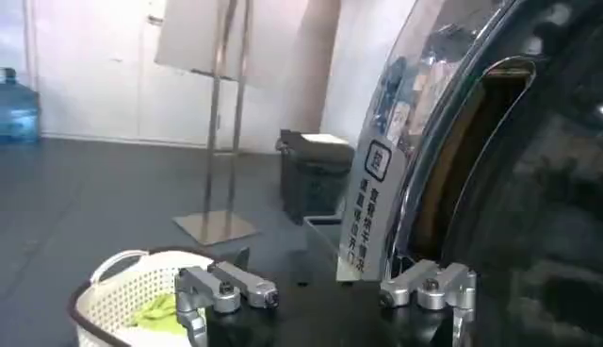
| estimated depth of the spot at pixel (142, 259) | 71.7 centimeters |
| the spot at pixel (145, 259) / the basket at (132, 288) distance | 6.6 centimeters |
